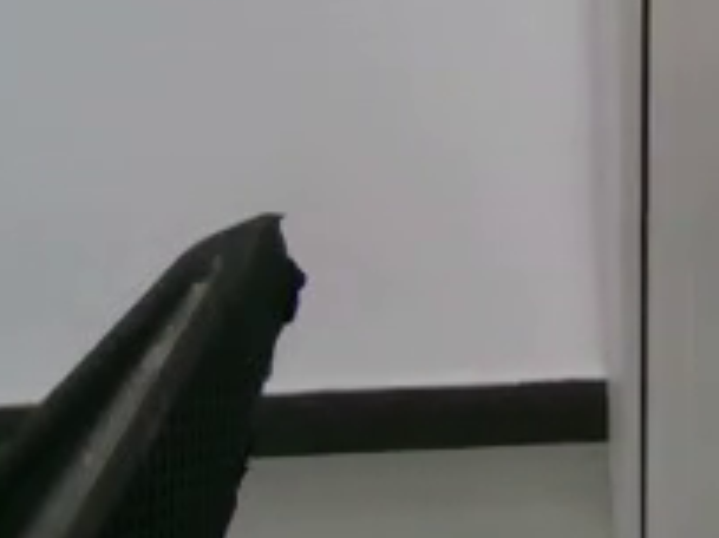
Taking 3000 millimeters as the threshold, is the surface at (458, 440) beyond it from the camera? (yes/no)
No.
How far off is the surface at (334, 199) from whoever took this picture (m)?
~0.940 meters.
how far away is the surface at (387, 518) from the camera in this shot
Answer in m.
~1.037 meters.
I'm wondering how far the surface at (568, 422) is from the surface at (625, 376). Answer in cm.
~43.7 centimeters.
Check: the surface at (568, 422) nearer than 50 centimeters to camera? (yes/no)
No.
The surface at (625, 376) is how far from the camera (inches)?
~24.5 inches.
